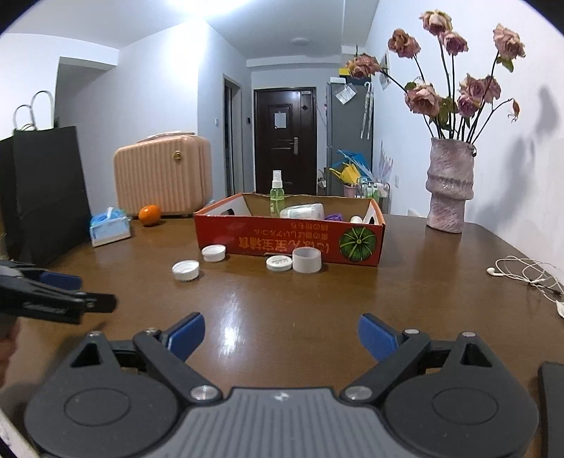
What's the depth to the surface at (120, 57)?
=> About 2.318 metres
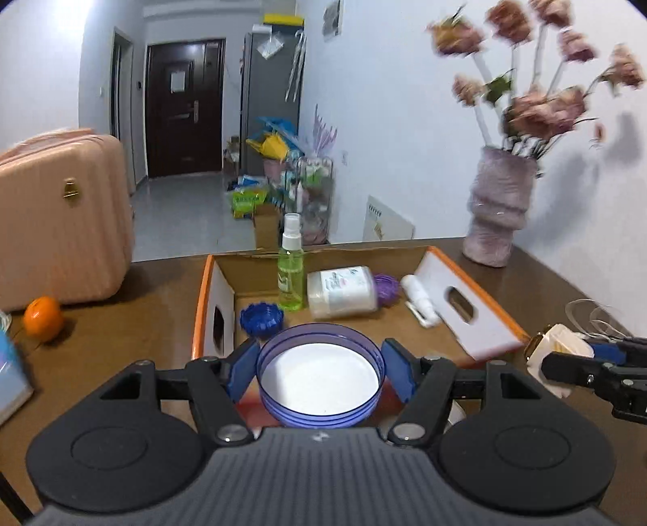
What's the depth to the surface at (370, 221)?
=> About 1.523 metres
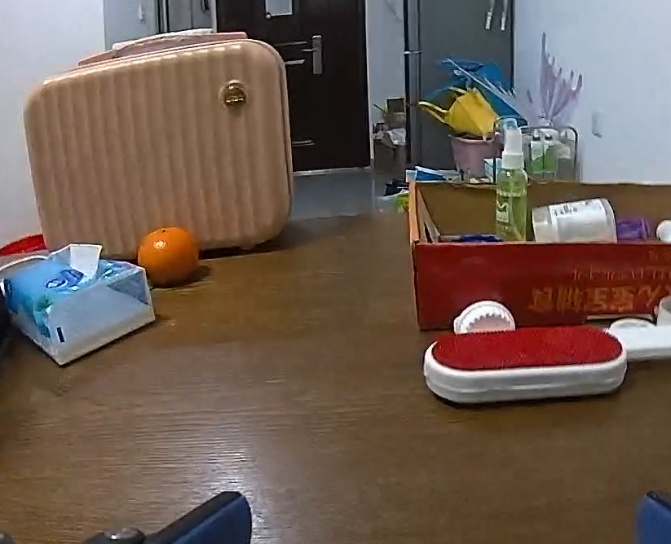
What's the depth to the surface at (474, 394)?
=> About 0.357 metres
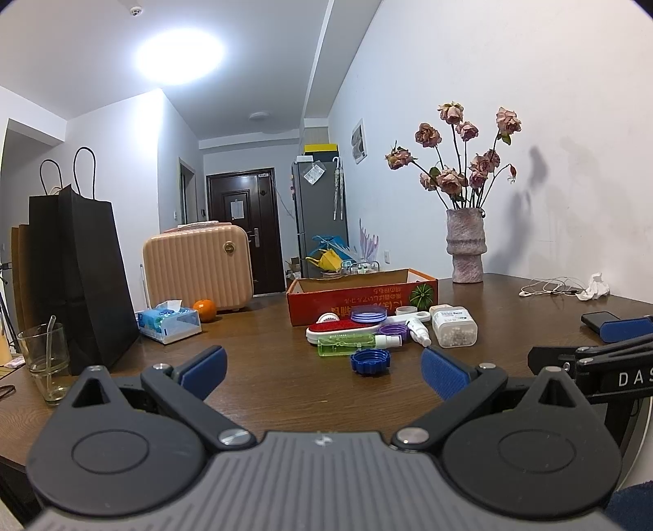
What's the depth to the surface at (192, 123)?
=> About 3.718 metres
